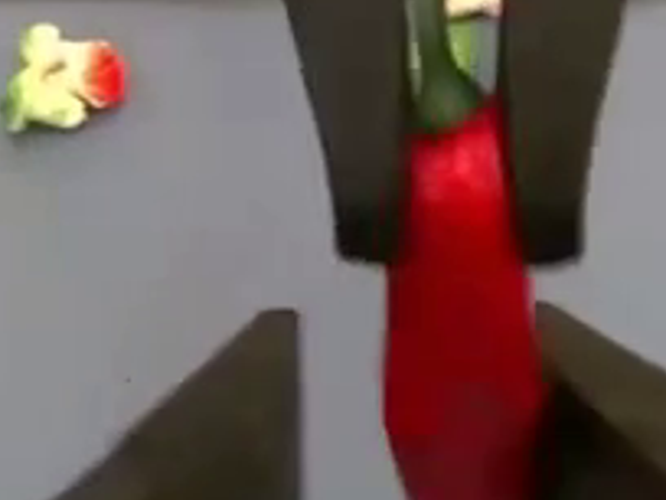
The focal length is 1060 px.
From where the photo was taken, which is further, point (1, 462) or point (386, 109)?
point (1, 462)

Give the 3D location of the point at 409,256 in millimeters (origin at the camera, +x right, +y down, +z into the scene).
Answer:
(6, 0, 88)

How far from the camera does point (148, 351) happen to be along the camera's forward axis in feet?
1.195

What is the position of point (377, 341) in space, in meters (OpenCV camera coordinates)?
(0.014, 0.031, 0.365)

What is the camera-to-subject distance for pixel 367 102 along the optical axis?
88 millimetres

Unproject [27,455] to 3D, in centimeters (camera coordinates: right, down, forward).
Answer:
(-9.7, 6.5, 33.5)

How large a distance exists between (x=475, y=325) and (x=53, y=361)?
0.298 metres

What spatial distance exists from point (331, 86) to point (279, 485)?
0.033 m

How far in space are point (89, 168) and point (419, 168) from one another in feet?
1.203

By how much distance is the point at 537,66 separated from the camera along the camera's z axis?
0.083 m

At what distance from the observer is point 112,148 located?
0.444 m

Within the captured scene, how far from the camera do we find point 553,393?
0.090m

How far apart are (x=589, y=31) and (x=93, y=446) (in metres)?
0.283

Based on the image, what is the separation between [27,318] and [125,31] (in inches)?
7.32

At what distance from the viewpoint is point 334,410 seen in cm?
34.5

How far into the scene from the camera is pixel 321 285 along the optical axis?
385 mm

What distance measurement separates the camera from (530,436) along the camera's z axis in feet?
0.299

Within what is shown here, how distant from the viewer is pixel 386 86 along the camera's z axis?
0.087 m
